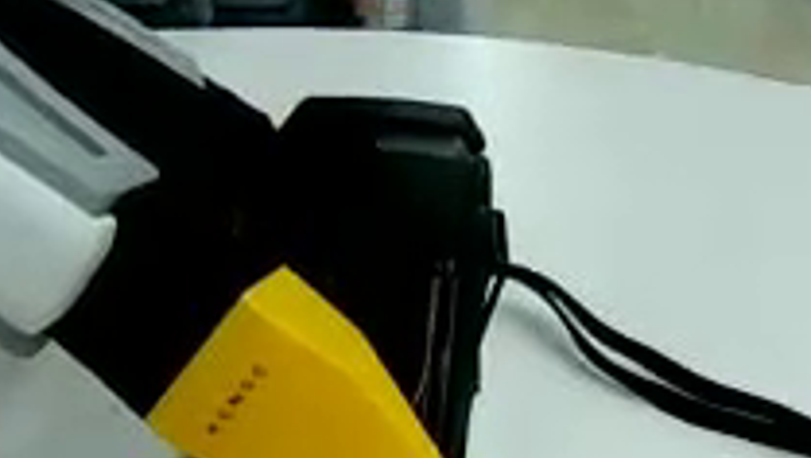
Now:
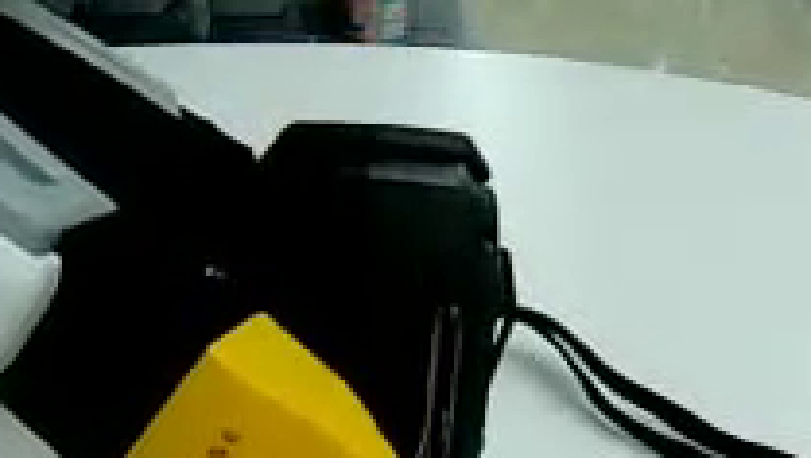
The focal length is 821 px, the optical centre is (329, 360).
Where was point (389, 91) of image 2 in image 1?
[395, 72]
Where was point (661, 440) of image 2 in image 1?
[646, 385]
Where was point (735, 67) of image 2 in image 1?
[734, 61]
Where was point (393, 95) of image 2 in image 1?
[399, 76]
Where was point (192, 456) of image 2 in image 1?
[226, 387]
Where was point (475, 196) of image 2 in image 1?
[471, 165]
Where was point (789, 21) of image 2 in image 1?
[789, 14]
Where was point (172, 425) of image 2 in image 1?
[210, 361]
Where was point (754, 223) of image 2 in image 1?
[739, 202]
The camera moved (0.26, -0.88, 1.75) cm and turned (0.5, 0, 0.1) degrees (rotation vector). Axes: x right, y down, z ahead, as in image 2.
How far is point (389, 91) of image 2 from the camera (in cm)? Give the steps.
Same point in image 1: (395, 72)
Lens distortion: too large to triangulate
Estimated depth ≈ 37.8 cm
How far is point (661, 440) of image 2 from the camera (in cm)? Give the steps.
Same point in image 1: (646, 385)
Lens distortion: too large to triangulate
Estimated depth ≈ 19.6 cm
